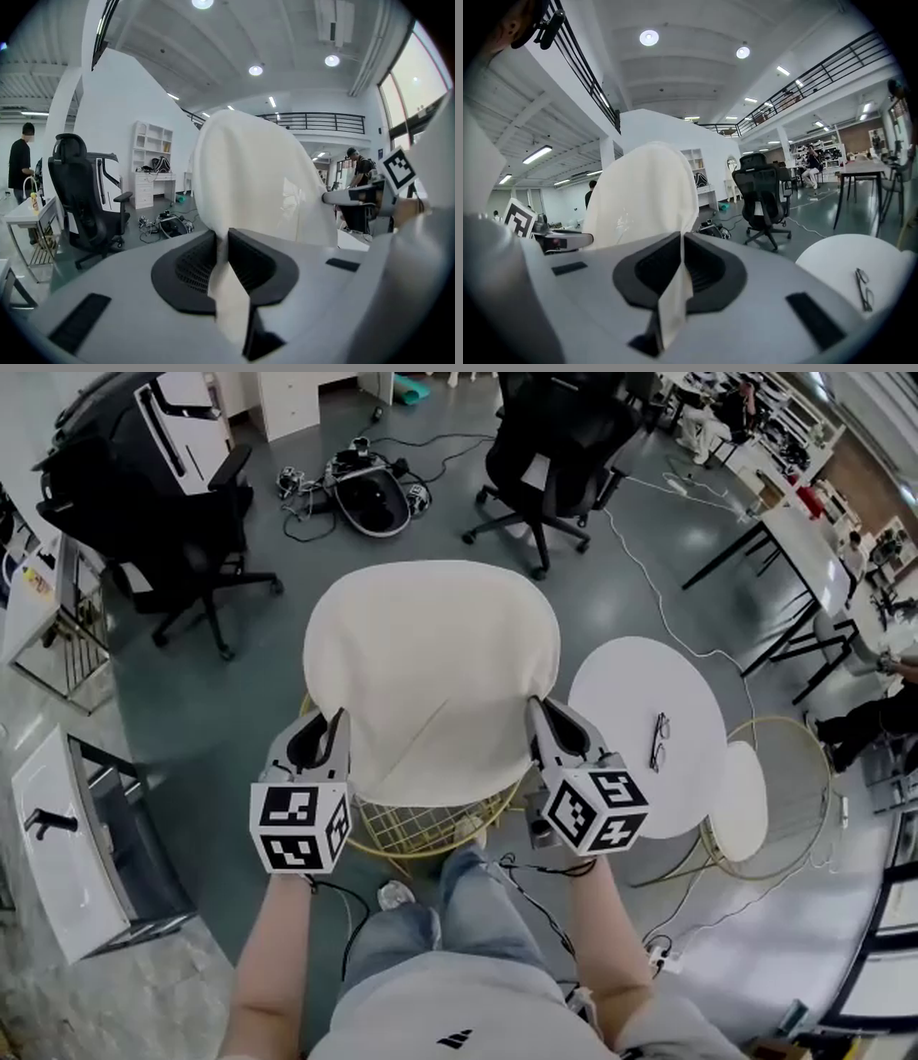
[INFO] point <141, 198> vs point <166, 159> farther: point <166, 159>
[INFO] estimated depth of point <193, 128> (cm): 340
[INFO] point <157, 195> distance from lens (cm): 278
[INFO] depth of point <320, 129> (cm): 342
